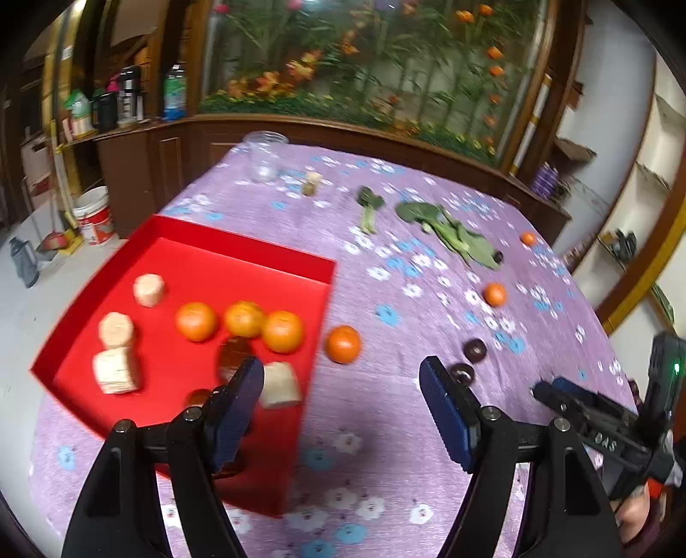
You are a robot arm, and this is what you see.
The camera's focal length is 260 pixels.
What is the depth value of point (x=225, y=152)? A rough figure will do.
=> ~1158 mm.
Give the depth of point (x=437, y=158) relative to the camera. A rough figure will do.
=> ~1214 mm.
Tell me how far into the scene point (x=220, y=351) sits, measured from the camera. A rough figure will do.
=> ~178 mm.
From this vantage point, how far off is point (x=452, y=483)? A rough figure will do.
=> ~157 mm.
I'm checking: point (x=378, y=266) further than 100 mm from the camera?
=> Yes.
